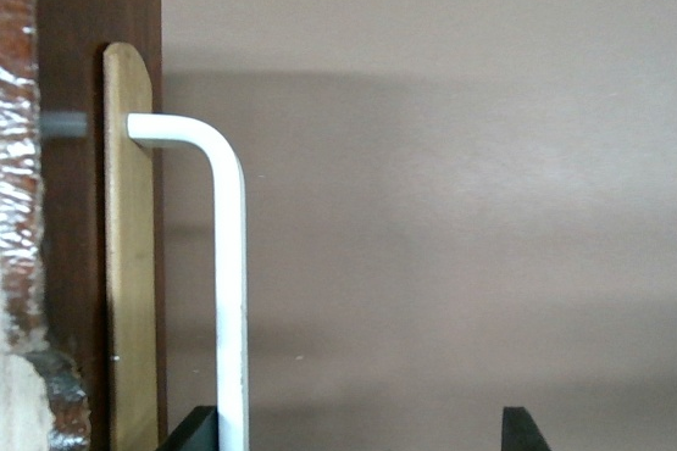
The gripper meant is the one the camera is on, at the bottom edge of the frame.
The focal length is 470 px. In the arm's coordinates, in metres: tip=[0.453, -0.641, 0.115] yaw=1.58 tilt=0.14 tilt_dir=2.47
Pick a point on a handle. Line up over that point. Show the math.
Handle: pixel (231, 319)
Where the gripper would land: (360, 371)
Gap right in the picture ~ -0.038 m
Gap up in the picture ~ 0.046 m
Picture right, in the arm's axes = (cos(yaw), sin(yaw)) = (cos(1.58), sin(1.58)) = (-0.009, 1.000)
Picture up, in the arm's axes = (-sin(yaw), cos(yaw)) = (-1.000, -0.009)
Move = gap right * picture right + gap up * picture up = -0.038 * (-0.009, 1.000) + 0.046 * (-1.000, -0.009) = (-0.046, -0.038) m
Target = tip + move = (0.453, -0.641) + (-0.046, -0.038) = (0.407, -0.679) m
Length of the move = sqrt((-0.046)**2 + (-0.038)**2) = 0.060 m
Already lined up (within 0.02 m)? 0.060 >= 0.02, so no
